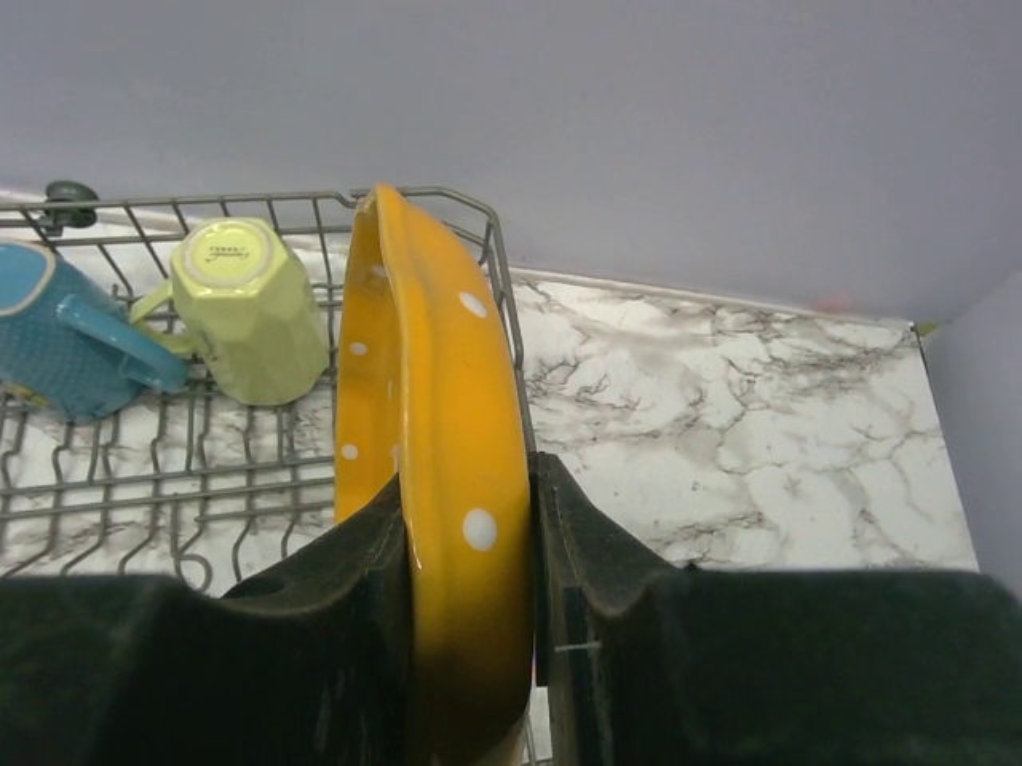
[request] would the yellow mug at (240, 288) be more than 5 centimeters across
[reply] yes
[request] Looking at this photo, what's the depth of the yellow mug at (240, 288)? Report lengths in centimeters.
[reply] 34.1 centimeters
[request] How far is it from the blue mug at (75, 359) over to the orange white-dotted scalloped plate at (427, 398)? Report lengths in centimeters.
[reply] 35.3 centimeters
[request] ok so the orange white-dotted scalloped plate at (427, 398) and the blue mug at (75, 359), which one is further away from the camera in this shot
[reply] the blue mug
